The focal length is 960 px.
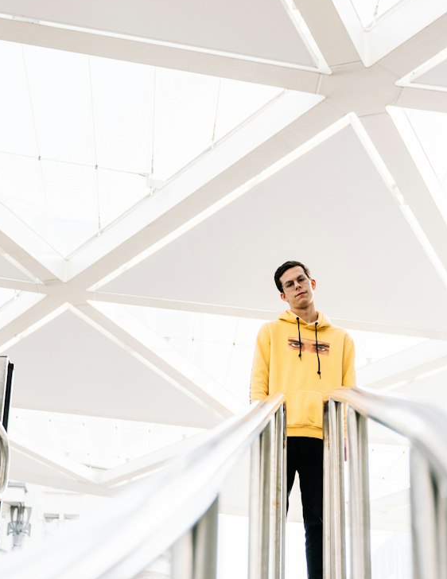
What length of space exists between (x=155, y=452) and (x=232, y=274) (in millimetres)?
10856

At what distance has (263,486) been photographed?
318 cm

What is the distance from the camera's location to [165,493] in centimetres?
102

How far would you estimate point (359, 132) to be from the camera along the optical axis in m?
10.3

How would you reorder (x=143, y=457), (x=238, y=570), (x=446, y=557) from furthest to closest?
(x=143, y=457) → (x=238, y=570) → (x=446, y=557)

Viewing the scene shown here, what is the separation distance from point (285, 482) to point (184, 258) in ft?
28.1

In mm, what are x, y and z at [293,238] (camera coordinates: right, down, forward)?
(895, -636, 12245)

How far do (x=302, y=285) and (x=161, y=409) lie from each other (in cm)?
1418

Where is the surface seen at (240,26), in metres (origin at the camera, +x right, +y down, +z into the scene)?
(0.16, -2.26, 8.56)

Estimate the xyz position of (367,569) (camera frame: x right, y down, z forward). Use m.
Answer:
(0.39, 0.75, 2.52)

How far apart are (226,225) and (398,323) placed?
149 inches

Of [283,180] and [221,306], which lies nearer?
[283,180]

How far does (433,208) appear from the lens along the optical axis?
11452 millimetres

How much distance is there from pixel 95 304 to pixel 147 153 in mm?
3852

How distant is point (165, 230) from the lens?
12410 mm

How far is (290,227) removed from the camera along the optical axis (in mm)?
11964

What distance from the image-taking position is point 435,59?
904cm

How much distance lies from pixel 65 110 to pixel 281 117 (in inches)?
101

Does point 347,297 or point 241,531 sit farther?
point 347,297

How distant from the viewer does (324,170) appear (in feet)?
35.8

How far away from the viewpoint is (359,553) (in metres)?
2.57

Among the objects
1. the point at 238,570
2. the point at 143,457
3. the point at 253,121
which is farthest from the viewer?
the point at 143,457

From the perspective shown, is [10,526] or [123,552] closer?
[123,552]
